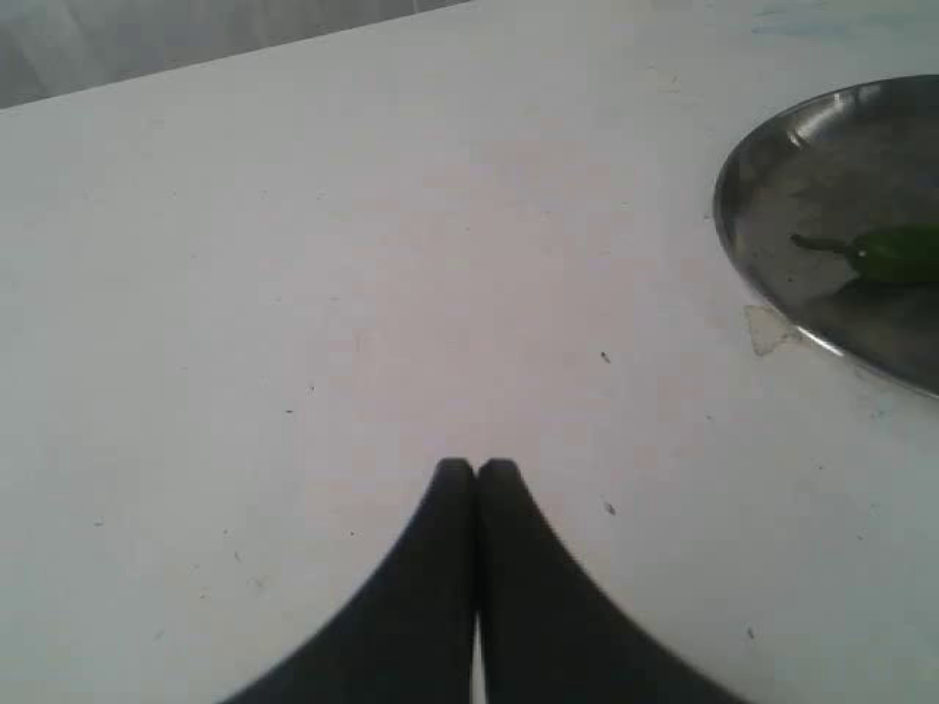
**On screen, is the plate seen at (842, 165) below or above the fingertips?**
above

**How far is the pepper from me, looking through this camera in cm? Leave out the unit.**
30.4

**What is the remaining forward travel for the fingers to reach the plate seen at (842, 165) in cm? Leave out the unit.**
28.1

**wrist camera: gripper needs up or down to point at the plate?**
up

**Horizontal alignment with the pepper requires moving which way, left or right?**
right

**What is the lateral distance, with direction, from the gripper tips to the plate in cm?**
right 19.2

